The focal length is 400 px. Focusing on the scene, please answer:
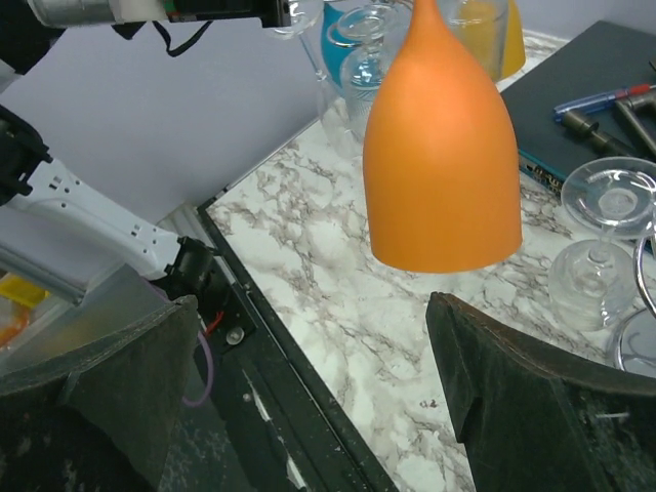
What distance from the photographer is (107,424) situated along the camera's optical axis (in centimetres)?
8.7

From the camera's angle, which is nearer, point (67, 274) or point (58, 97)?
point (58, 97)

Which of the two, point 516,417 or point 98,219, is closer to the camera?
point 516,417

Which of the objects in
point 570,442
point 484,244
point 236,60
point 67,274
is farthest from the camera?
point 67,274

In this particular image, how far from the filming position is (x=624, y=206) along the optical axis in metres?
0.269

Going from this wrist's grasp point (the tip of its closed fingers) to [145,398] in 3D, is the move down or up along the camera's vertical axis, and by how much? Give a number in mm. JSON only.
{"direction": "down", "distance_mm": 20}

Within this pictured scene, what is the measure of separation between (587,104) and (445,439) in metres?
0.495

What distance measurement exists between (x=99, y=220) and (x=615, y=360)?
2.027ft

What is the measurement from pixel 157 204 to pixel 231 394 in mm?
453

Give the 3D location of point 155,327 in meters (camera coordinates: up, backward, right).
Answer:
(-0.022, -0.111, -0.049)

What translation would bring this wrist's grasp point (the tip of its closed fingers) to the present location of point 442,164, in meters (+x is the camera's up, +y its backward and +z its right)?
(0.057, -0.028, 0.055)

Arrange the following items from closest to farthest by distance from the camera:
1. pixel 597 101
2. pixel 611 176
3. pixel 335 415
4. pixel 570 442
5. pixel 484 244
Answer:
pixel 570 442, pixel 484 244, pixel 611 176, pixel 335 415, pixel 597 101

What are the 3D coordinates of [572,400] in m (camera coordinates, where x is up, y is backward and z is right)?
(-0.024, -0.062, 0.038)

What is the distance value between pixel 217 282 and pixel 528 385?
24.36 inches

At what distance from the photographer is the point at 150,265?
53.9cm

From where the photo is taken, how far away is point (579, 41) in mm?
655

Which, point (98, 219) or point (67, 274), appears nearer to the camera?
point (98, 219)

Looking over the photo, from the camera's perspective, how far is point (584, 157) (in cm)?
53.8

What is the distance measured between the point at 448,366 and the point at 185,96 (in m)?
0.762

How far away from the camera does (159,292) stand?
0.747m

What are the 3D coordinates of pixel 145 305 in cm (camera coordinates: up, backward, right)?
(-10.8, -75.7, -35.3)

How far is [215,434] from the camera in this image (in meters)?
0.564

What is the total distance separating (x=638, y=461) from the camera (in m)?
0.053

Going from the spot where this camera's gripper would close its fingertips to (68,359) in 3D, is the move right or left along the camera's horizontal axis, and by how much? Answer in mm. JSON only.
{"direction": "left", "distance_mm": 53}

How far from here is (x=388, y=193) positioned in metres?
0.195

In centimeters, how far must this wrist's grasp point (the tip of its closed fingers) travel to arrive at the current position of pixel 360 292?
46.0

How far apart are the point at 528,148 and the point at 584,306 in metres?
0.306
